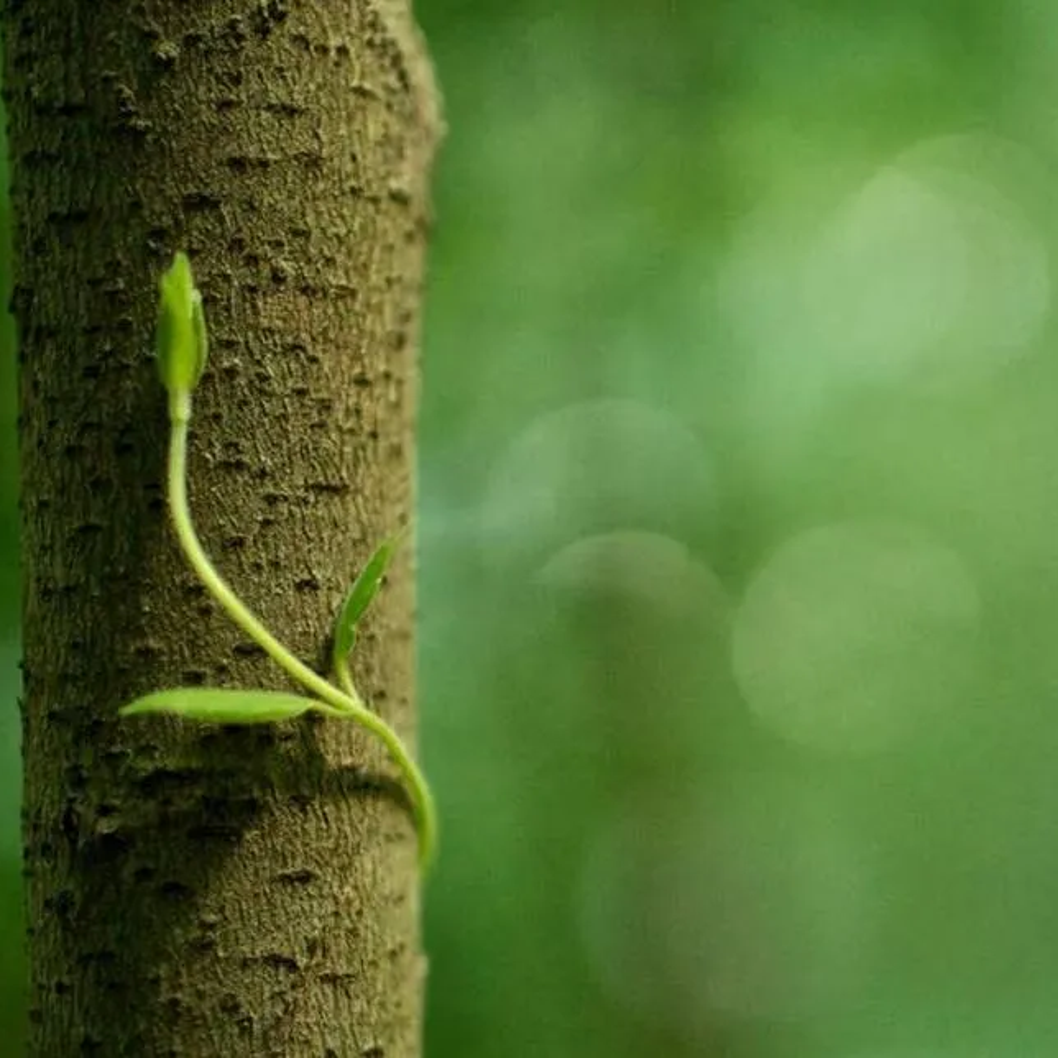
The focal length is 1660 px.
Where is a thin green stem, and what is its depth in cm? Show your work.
Position in the image: (278, 649)
Edge pixels: (170, 406), (432, 863)
Size in the image = √((432 − 170)² + (863 − 406)²) = 527 px
Real size ≈ 9.2 cm
Depth = focal length × real size ÷ size in the image = 1660 × 9.2 ÷ 527 = 29.0 cm
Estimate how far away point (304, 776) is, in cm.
29.9
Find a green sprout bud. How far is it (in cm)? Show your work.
Position in the image: (181, 334)
Edge pixels: (179, 253), (181, 411)
Size in the image = √((181 − 179)² + (411 − 253)²) = 158 px
Real size ≈ 2.7 cm
Depth = focal length × real size ÷ size in the image = 1660 × 2.7 ÷ 158 = 28.4 cm
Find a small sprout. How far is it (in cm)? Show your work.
Position in the image: (260, 703)
Edge pixels: (163, 280), (424, 873)
Size in the image = √((424 − 163)² + (873 − 280)²) = 648 px
Real size ≈ 11.0 cm
Depth = focal length × real size ÷ size in the image = 1660 × 11.0 ÷ 648 = 28.2 cm
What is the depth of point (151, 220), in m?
0.30
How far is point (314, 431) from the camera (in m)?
0.30
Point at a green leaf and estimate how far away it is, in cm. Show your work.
Position in the image: (222, 705)
Edge pixels: (120, 708), (327, 707)
Size in the image = √((327 − 120)² + (708 − 707)²) = 207 px
Real size ≈ 3.5 cm
Depth = focal length × real size ÷ size in the image = 1660 × 3.5 ÷ 207 = 28.1 cm
